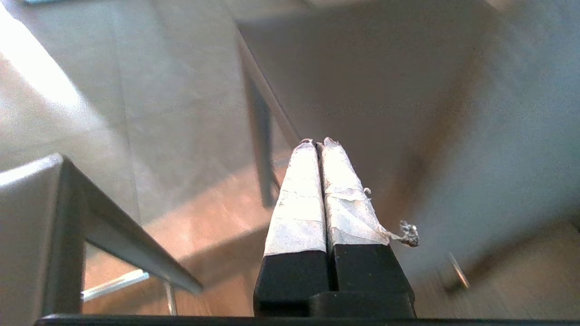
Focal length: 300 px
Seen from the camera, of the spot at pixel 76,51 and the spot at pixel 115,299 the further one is the spot at pixel 76,51.
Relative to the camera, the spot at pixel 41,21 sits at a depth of 1527 millimeters.
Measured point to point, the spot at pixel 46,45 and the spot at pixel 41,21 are 255 millimeters apart.
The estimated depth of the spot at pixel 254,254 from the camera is 825 millimeters.
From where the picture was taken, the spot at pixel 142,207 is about 899 millimeters away.
